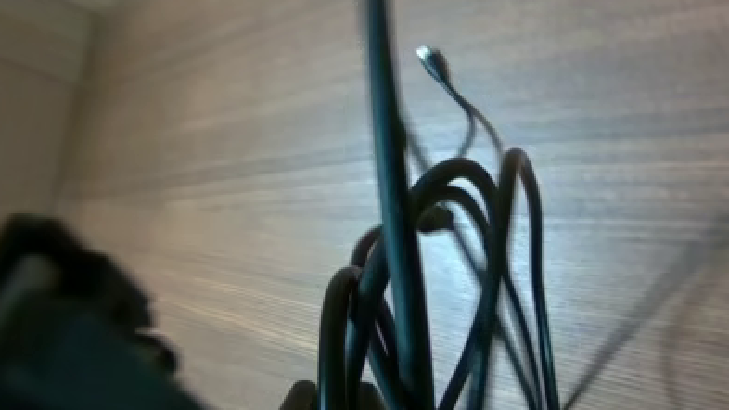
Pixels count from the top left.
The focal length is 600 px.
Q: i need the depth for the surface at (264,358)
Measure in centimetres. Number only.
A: 46.5
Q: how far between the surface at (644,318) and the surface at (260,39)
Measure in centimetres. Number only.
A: 40.2
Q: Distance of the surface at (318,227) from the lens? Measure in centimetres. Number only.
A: 45.2
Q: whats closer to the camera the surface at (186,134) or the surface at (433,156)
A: surface at (433,156)
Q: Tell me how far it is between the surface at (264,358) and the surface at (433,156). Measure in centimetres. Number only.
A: 20.6
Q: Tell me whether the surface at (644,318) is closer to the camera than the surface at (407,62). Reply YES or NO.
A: YES
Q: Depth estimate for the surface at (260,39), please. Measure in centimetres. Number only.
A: 55.0
